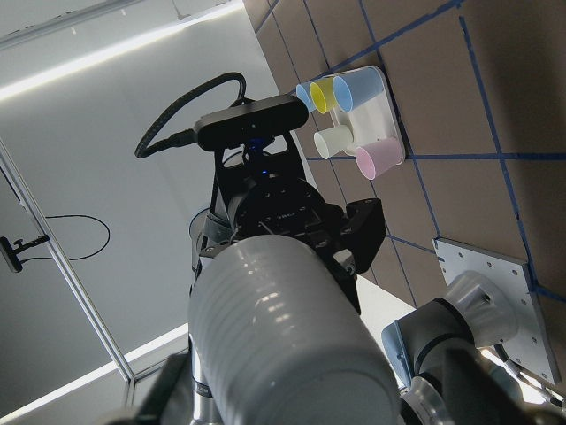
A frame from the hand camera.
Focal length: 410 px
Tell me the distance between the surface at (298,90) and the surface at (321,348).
100.9 cm
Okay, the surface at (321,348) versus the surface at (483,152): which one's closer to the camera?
The surface at (321,348)
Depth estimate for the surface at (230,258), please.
17.3 cm
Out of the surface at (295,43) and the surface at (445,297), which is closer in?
The surface at (445,297)
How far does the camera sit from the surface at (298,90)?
106.9 cm
